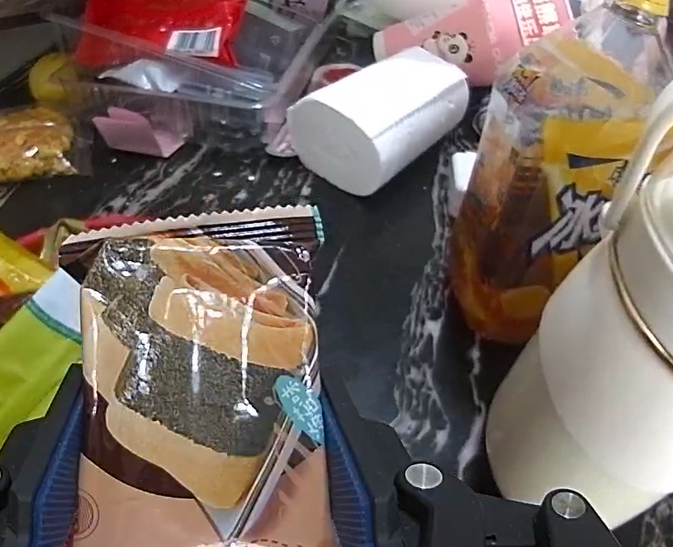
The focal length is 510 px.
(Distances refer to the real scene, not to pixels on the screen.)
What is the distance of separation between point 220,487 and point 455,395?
0.179 metres

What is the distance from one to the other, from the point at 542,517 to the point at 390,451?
0.033m

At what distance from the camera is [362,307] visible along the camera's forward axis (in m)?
0.282

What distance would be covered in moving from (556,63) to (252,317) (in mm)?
162

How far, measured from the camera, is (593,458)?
153mm

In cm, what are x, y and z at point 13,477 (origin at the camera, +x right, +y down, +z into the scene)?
(-5.2, 3.6, 6.9)

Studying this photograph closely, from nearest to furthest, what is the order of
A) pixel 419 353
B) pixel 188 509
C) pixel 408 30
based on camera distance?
pixel 188 509 → pixel 419 353 → pixel 408 30

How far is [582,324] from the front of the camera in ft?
0.511

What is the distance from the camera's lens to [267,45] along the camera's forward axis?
0.365m

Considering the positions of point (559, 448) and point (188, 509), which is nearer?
point (188, 509)

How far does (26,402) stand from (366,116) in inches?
9.83

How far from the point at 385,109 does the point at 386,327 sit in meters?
0.141

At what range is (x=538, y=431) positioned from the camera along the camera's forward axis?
0.582ft

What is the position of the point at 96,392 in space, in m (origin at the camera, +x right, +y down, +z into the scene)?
(-0.049, 0.026, 0.096)

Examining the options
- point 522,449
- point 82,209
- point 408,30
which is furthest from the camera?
point 408,30

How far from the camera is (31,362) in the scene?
168 mm

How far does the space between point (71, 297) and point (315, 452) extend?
13.0cm

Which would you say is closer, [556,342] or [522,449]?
[556,342]

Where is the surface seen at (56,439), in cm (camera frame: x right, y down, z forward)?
(-5.0, 3.2, 8.0)

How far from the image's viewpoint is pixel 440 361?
264mm

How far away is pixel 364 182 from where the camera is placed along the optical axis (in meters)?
0.331

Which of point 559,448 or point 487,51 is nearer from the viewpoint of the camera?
point 559,448

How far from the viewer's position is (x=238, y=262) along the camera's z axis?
11.7cm
